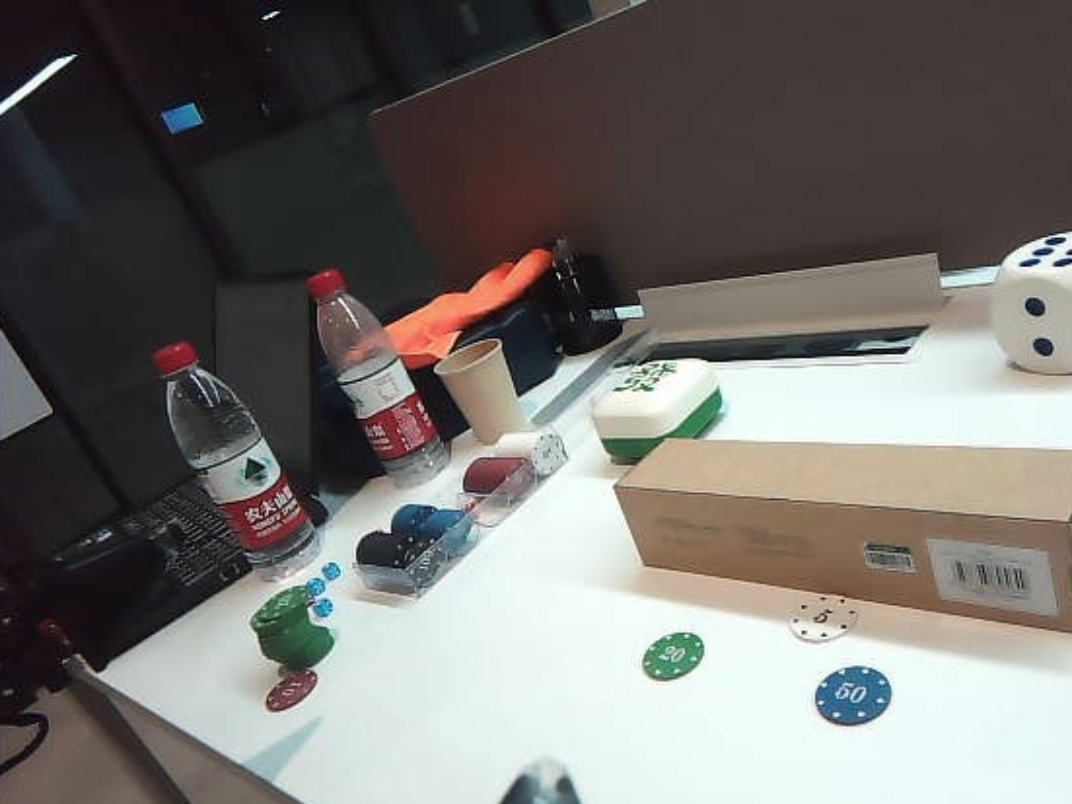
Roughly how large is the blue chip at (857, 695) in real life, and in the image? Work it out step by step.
True span ≈ 3.7 cm
Endpoints: (816, 695), (890, 695)
Apparent span = 890 - 816 = 74 px
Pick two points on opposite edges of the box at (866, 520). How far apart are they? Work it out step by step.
True span ≈ 8.8 cm
Endpoints: (864, 598), (868, 446)
Apparent span = √((868 - 864)² + (598 - 446)²) = 152 px
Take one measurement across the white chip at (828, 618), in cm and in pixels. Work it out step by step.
True span ≈ 3.9 cm
Endpoints: (788, 618), (857, 618)
Apparent span = 857 - 788 = 69 px
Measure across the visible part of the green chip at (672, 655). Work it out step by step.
True span ≈ 3.7 cm
Endpoints: (644, 670), (700, 642)
Apparent span = √((700 - 644)² + (670 - 642)²) = 63 px
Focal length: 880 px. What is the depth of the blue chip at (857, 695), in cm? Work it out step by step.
Depth = focal length × true span / apparent span = 880 × 3.7 / 74 = 44.0 cm
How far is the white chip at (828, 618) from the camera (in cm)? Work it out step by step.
Depth = focal length × true span / apparent span = 880 × 3.9 / 69 = 49.7 cm
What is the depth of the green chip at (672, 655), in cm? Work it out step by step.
Depth = focal length × true span / apparent span = 880 × 3.7 / 63 = 51.7 cm
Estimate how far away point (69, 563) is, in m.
0.46
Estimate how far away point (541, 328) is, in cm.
104.7
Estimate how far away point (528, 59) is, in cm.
98.5
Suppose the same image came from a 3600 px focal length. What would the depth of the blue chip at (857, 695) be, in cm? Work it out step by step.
Depth = focal length × true span / apparent span = 3600 × 3.7 / 74 = 180.0 cm
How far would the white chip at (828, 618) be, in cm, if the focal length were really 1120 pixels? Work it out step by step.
Depth = focal length × true span / apparent span = 1120 × 3.9 / 69 = 63.3 cm
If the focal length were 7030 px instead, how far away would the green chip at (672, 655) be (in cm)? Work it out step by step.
Depth = focal length × true span / apparent span = 7030 × 3.7 / 63 = 412.9 cm
